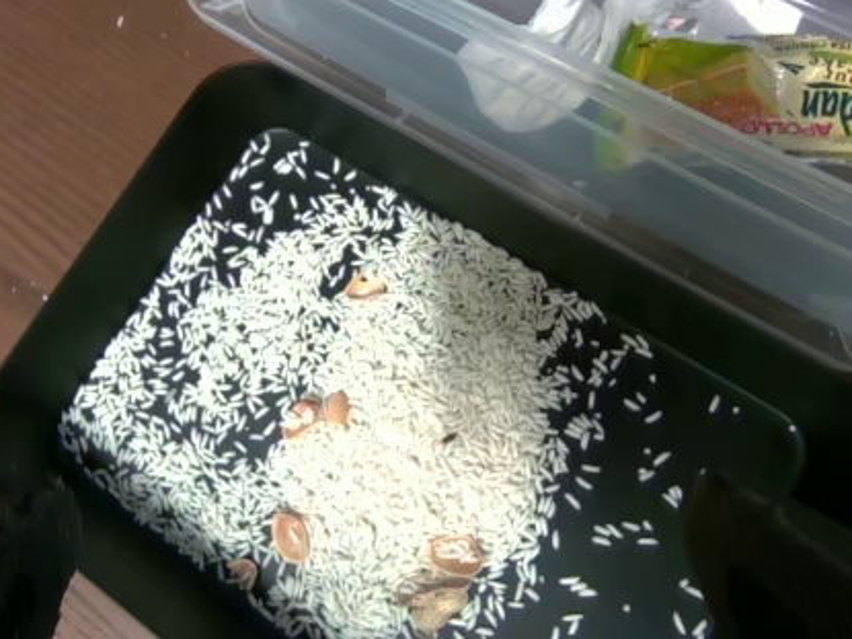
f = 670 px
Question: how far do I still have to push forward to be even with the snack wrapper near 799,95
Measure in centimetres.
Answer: 18.3 centimetres

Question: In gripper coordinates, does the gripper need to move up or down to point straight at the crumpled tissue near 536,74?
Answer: up

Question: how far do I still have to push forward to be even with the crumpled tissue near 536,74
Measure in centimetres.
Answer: 12.4 centimetres

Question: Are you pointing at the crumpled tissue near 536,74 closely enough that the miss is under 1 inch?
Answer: no

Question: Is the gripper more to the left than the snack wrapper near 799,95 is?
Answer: yes

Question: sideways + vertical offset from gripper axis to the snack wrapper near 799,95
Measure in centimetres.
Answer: 16.1 centimetres to the right / 2.2 centimetres up

